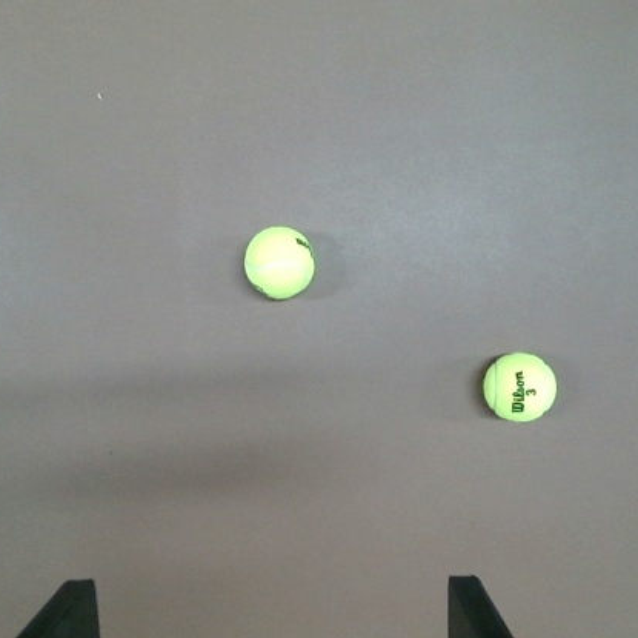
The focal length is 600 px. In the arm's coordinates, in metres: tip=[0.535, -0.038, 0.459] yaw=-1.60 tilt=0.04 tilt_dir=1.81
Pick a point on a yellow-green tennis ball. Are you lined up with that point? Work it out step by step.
Yellow-green tennis ball: pixel (280, 265)
Where the gripper would land: (316, 372)
Offset right in the picture ~ -0.030 m
Offset up in the picture ~ 0.107 m
Picture right, in the arm's axes = (cos(yaw), sin(yaw)) = (cos(-1.60), sin(-1.60)) = (-0.029, -1.000)
Picture up, in the arm's axes = (-sin(yaw), cos(yaw)) = (1.000, -0.029)
Move = offset right * picture right + offset up * picture up = -0.030 * (-0.029, -1.000) + 0.107 * (1.000, -0.029) = (0.108, 0.027) m
Target = tip + move = (0.535, -0.038) + (0.108, 0.027) = (0.643, -0.011) m
Length of the move = sqrt(0.108**2 + 0.027**2) = 0.111 m
Lined up (within 0.02 m)? 0.111 >= 0.02, so no
